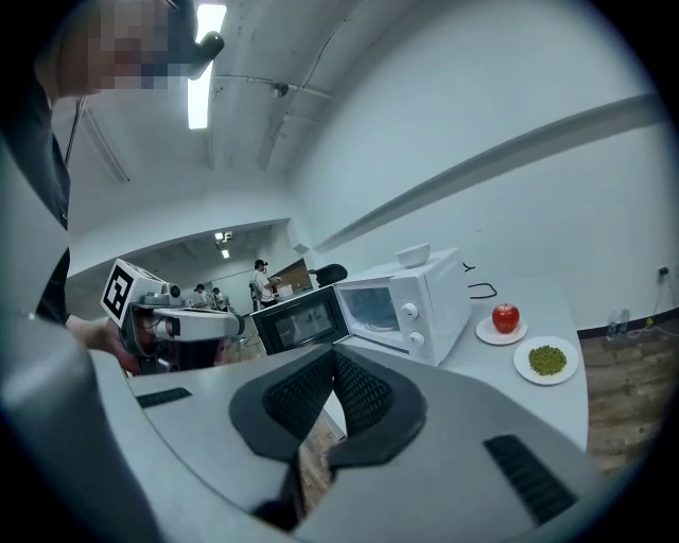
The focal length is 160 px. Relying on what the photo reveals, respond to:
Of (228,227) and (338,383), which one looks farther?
(228,227)

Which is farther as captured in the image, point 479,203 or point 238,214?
point 238,214

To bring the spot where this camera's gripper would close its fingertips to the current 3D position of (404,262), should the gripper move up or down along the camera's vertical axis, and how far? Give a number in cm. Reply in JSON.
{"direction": "up", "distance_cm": 6.7}

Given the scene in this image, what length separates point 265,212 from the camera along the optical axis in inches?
103.12

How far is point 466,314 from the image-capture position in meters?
0.431

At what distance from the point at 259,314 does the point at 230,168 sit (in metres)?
3.053

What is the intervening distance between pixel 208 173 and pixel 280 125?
1.484 metres

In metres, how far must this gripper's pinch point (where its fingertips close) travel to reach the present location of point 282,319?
0.561

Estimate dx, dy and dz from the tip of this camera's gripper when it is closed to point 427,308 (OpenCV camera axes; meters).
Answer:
(0.201, 0.034, 0.209)

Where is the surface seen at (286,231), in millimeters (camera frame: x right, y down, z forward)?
(-1021, -737, 3166)

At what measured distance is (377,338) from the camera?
1.792ft

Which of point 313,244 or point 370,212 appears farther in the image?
point 313,244

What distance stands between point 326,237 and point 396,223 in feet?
3.787

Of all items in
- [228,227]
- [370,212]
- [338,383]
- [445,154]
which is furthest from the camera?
[228,227]

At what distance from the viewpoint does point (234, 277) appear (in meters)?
4.879

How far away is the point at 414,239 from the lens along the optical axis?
1462 mm

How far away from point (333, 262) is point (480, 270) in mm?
2066

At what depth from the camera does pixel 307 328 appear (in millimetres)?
642

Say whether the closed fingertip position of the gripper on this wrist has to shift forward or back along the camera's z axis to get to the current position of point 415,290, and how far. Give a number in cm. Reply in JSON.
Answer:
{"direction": "forward", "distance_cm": 21.5}

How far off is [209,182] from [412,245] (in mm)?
3161

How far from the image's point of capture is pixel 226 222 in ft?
7.362

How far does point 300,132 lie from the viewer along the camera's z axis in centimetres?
200.9

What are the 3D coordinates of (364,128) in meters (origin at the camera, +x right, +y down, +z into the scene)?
(0.280, -1.419, 1.330)

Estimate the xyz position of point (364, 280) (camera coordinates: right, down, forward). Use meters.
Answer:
(0.087, 0.041, 0.506)

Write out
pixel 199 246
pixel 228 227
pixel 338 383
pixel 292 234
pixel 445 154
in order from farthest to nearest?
pixel 199 246 → pixel 292 234 → pixel 228 227 → pixel 445 154 → pixel 338 383

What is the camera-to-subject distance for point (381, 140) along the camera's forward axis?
124.8cm

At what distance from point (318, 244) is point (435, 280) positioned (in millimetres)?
2421
